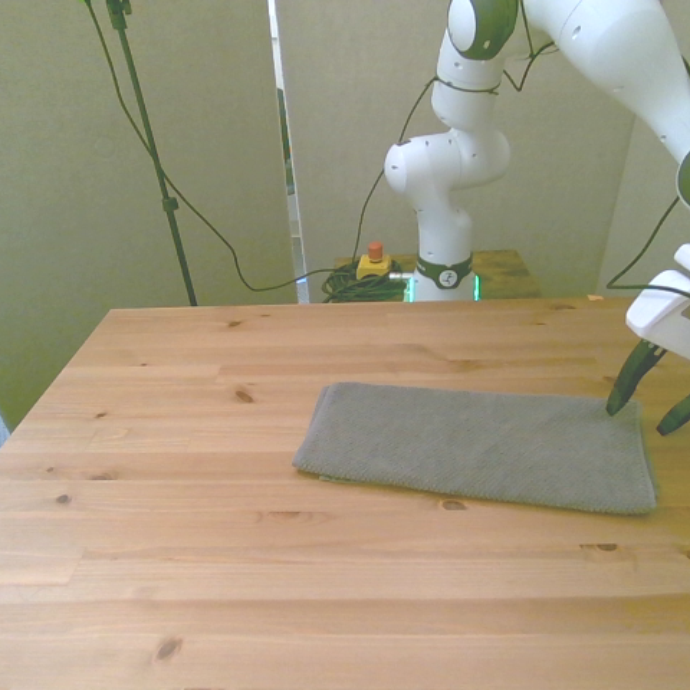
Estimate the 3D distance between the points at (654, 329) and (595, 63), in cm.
32.7
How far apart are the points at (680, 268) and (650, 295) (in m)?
0.04
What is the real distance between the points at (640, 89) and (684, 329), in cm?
30.8
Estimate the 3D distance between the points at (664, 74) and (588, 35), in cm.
10.7
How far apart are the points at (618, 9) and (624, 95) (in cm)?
10.3
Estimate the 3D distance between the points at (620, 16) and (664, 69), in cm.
9.0
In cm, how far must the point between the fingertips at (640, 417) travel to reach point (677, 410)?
4.8
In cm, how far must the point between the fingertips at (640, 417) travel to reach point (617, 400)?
5.0
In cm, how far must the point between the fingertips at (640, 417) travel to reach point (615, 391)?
5.3
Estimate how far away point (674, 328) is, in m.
0.60
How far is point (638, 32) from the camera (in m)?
0.64
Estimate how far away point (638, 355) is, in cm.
63.5
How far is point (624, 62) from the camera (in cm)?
65.9
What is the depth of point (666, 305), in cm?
57.8
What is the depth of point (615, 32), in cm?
64.0
